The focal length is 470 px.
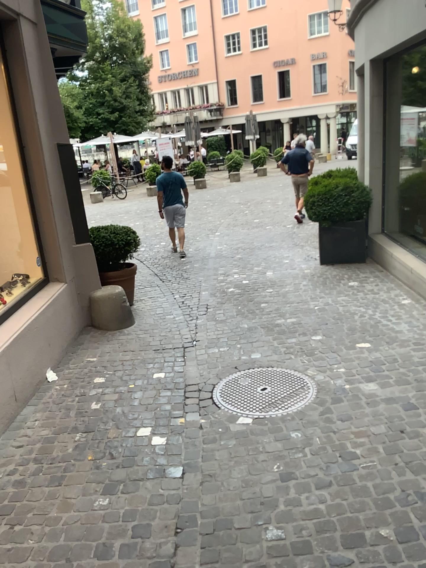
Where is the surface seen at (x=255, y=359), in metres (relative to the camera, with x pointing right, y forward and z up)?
(0.35, 3.84, -0.67)

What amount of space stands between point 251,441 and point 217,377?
35.7 inches

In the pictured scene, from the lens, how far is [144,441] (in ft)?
9.31

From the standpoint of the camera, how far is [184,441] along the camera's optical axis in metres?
2.82

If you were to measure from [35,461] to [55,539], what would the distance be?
0.68 meters

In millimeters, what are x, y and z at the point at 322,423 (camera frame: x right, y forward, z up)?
(658, 2814, -875)

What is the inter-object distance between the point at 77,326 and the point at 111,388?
141 cm

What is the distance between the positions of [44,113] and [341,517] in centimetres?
395

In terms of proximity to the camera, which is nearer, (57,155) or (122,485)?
(122,485)

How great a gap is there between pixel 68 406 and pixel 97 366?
66 cm

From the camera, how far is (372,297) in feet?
15.9

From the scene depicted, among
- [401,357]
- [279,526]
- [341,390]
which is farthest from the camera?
[401,357]

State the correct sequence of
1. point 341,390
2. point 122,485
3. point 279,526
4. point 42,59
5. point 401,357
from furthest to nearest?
point 42,59 → point 401,357 → point 341,390 → point 122,485 → point 279,526

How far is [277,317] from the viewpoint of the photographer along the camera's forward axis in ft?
15.4

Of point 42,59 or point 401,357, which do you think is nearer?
point 401,357

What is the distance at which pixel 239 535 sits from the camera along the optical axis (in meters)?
2.05

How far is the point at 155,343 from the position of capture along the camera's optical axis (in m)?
4.39

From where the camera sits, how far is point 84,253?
4.83 m

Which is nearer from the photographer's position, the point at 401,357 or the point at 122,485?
the point at 122,485

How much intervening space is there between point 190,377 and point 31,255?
2.04 m

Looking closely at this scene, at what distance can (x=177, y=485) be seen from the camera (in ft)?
8.00

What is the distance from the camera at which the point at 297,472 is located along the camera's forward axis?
2416 mm

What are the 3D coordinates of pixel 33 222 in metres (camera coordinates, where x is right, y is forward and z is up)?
(-1.70, 4.46, 0.53)
